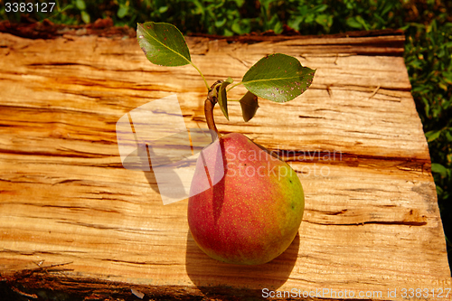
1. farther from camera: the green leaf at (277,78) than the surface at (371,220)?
no
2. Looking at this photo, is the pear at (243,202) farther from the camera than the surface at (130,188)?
no
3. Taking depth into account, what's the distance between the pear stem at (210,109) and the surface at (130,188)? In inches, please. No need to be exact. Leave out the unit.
4
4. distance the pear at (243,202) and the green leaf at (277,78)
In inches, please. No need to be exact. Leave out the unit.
3
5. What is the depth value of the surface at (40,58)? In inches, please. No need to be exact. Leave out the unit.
17
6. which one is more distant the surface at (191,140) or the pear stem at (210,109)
surface at (191,140)
